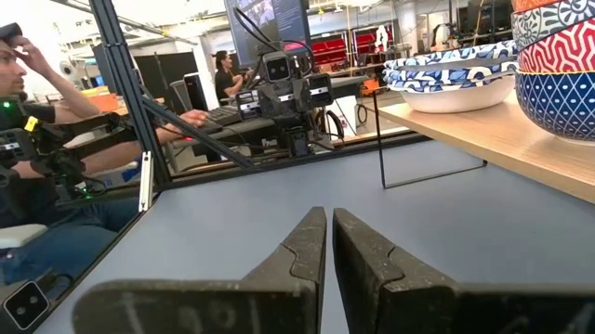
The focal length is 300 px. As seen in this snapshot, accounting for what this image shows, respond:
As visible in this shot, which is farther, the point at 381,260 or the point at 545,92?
the point at 545,92

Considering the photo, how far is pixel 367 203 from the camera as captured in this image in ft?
1.662

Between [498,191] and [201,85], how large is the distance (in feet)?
7.362

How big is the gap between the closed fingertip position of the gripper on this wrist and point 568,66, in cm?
23.1

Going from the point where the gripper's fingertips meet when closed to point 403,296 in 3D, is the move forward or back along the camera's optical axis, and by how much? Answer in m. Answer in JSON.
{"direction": "back", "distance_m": 0.060}

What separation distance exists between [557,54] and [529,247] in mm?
224

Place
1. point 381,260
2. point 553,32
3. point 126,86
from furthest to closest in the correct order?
point 126,86 > point 553,32 > point 381,260

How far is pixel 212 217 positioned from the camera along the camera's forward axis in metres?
0.570

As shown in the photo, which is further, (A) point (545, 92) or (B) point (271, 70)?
(B) point (271, 70)

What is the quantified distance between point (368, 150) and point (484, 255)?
470 mm

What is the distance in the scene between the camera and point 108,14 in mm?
644

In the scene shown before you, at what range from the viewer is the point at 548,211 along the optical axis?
1.284ft

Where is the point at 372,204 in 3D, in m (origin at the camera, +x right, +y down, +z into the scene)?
(0.118, 0.059, 0.499)

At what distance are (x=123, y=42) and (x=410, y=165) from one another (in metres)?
0.686

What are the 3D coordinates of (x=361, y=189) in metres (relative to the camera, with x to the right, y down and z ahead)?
(0.113, 0.039, 0.567)

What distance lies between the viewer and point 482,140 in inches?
11.60

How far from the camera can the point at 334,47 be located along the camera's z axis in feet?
11.759

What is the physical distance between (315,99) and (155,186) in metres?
0.475

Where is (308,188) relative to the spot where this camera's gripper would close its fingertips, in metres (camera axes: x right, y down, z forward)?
(0.005, 0.022, 0.513)

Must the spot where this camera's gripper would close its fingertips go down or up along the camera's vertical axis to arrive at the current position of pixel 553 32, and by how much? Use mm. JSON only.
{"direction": "up", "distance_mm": 118}

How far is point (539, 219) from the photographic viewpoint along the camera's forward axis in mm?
381

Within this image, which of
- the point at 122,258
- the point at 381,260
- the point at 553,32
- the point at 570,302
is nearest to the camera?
the point at 570,302

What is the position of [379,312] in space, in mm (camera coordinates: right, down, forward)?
(15, 28, 59)

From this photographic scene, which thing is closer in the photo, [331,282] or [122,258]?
[331,282]

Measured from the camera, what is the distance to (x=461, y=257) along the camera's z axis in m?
0.347

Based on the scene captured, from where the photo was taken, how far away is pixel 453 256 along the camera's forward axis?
35.1 centimetres

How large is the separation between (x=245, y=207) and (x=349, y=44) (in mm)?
3450
